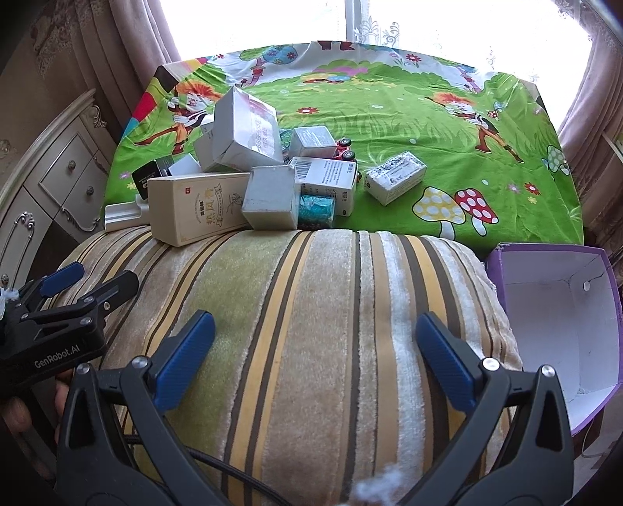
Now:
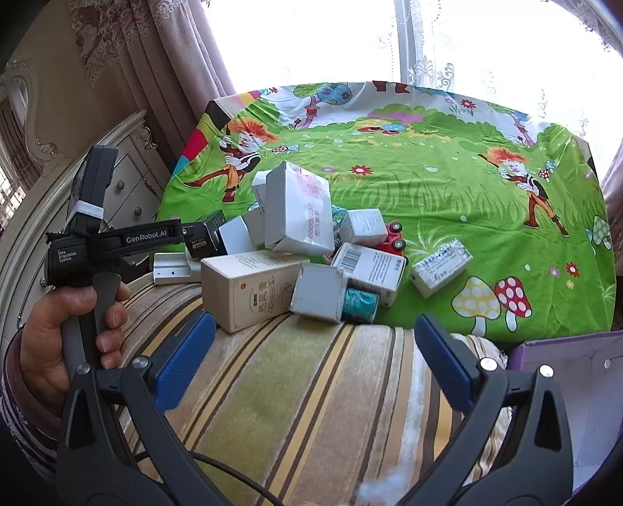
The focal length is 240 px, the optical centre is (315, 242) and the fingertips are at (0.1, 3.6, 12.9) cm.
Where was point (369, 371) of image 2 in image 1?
[336, 260]
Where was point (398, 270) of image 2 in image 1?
[351, 172]
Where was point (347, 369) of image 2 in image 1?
[311, 261]
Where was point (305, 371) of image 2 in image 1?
[262, 270]
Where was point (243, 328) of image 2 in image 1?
[192, 243]
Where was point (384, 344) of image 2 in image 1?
[348, 238]
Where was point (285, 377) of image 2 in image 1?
[240, 280]
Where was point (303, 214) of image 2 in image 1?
[251, 127]
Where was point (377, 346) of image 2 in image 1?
[340, 240]
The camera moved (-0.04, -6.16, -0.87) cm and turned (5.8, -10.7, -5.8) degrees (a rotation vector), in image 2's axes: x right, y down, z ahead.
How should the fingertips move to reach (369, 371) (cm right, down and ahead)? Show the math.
Same point in image 1: (336, 260)
Lens distortion: too large to triangulate
Estimated depth ≈ 14.5 cm
Right of the camera ≈ 3.7 cm
Down from the camera ≈ 8.9 cm
From the fingertips = (right, down, depth) - fingertips = (3.7, 8.9, 14.5) - (0.1, 3.6, 12.9) = (3.6, 5.3, 1.6) cm
Would closing now pinch that exact spot? no
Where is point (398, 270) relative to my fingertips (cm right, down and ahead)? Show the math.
Same point in image 1: (351, 172)
Lens distortion: small
With the camera's turn undone = (351, 172) rotated by (-5.8, 10.7, 5.8) degrees = (403, 201)
Shift in y = 201 - 270 = -69 px
Pixels from centre = 201 - 242 = -41 px
Depth = (focal length * move down - pixels from centre * move ahead) / shift = (240 * (-6.16) - (-41) * (-0.87)) / (-69) = (-1478.4 - 35.67) / (-69) = -1514.07 / (-69) = 21.9 cm
Right of the camera ≈ 8.0 cm
Down from the camera ≈ 2.7 cm
From the fingertips = (right, down, depth) - fingertips = (8.0, 2.7, 21.9) - (0.1, 3.6, 12.9) = (7.9, -0.9, 9.0) cm
Would closing now pinch that exact spot? no
